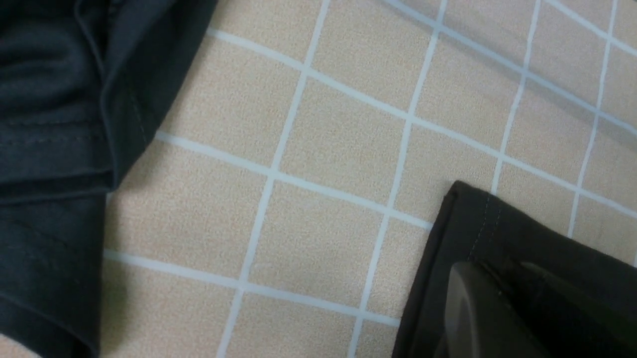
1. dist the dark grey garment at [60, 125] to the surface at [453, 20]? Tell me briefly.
About 15.1 cm.
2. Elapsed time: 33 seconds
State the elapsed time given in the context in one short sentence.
The elapsed time is 33 seconds.
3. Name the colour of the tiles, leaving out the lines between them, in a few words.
Beige
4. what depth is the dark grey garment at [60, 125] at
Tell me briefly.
12.6 cm, roughly.
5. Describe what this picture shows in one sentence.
Dark pieces of cloth lie at the left and lower right of a beige tiled surface with pale grout lines.
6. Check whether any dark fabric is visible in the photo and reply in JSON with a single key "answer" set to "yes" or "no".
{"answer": "yes"}
